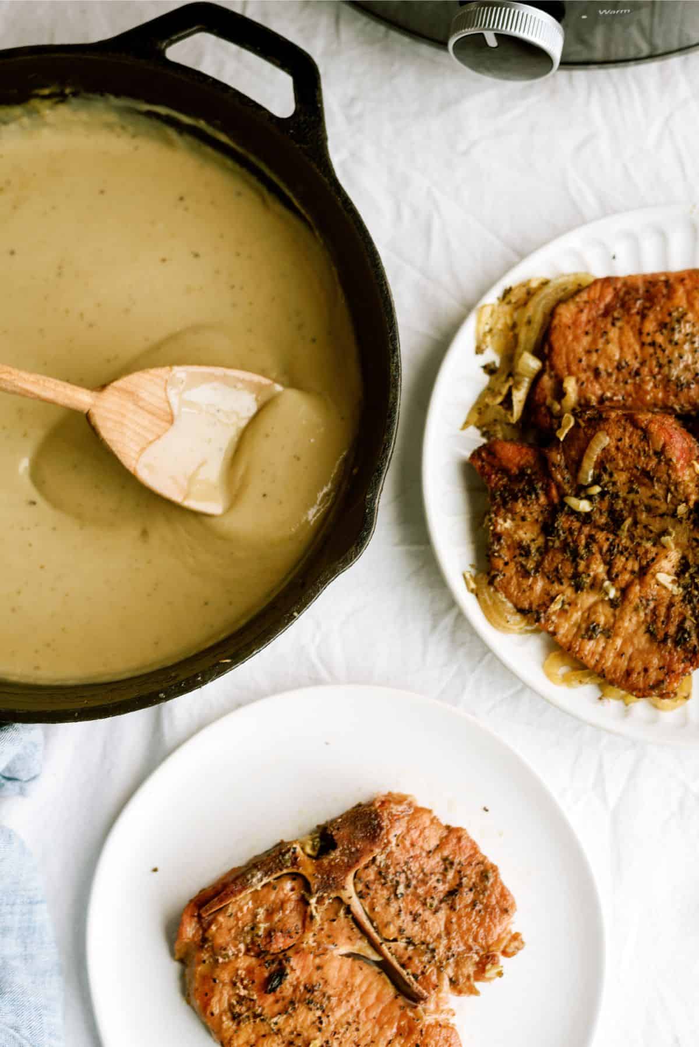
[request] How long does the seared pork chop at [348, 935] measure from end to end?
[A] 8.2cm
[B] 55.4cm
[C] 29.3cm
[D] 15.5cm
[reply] [D]
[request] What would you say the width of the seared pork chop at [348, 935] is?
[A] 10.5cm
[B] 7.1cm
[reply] [A]
